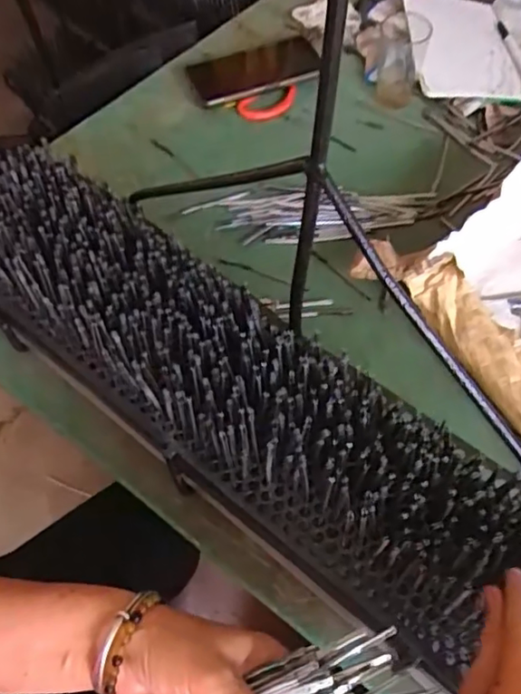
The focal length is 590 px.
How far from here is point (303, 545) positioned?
14.84 inches

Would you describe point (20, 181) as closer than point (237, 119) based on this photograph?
Yes

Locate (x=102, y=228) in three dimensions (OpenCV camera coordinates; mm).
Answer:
(-124, -90, 492)

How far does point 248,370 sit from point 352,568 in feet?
0.500

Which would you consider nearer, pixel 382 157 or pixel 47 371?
pixel 47 371

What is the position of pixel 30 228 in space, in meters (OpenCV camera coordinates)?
(-0.181, -0.090, 0.494)

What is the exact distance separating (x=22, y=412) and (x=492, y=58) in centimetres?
105.1

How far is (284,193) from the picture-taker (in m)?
0.680

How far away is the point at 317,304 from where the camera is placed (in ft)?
1.978

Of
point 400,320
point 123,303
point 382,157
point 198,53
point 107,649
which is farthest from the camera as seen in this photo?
point 198,53

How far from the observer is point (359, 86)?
2.641 feet

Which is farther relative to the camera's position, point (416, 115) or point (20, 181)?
point (416, 115)

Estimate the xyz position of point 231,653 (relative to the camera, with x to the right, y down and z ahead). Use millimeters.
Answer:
(-16, 164, 294)

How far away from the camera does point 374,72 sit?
0.795 m

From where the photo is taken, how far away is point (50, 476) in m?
1.159

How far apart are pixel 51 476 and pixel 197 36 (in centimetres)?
80.3

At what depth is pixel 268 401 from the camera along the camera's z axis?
399 millimetres

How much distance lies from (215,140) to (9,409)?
31.43 inches

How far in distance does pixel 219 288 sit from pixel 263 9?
1.995ft

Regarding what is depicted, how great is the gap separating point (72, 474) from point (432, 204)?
0.847m

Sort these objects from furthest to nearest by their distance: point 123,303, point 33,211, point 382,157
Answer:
point 382,157, point 33,211, point 123,303

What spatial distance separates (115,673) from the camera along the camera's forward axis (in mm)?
290

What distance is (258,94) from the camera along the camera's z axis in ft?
2.540
